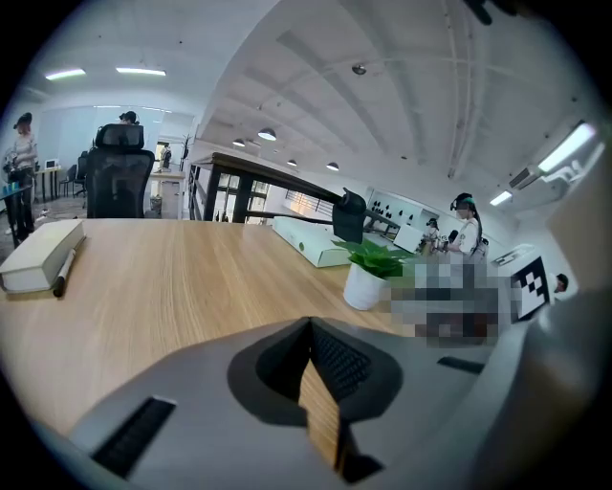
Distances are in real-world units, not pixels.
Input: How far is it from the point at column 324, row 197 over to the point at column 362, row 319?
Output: 88.0 centimetres
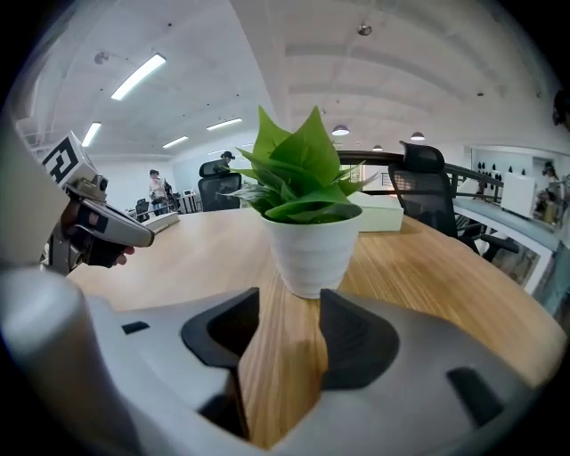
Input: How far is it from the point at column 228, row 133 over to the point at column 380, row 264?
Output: 605.4 centimetres
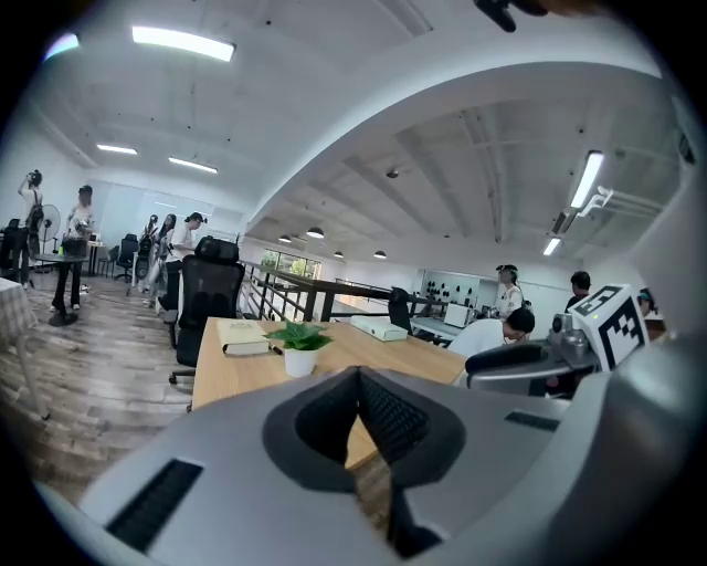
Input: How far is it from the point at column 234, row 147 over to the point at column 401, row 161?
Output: 386.8 centimetres
